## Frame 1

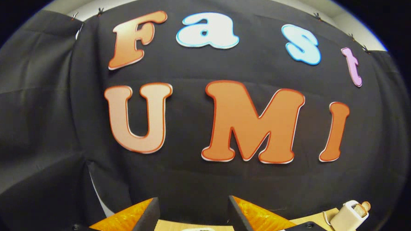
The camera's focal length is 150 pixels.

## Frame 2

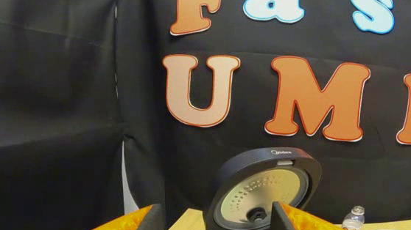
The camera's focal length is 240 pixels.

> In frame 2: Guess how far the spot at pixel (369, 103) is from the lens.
Approximately 690mm.
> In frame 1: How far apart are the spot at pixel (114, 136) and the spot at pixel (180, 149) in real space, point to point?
roughly 306mm
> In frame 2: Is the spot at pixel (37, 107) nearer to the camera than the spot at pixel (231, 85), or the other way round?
The spot at pixel (37, 107) is in front.
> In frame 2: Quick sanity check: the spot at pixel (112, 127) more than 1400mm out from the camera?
No
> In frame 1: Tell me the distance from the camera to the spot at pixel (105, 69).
That's 516mm.
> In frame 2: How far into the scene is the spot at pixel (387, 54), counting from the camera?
It's 652mm away.
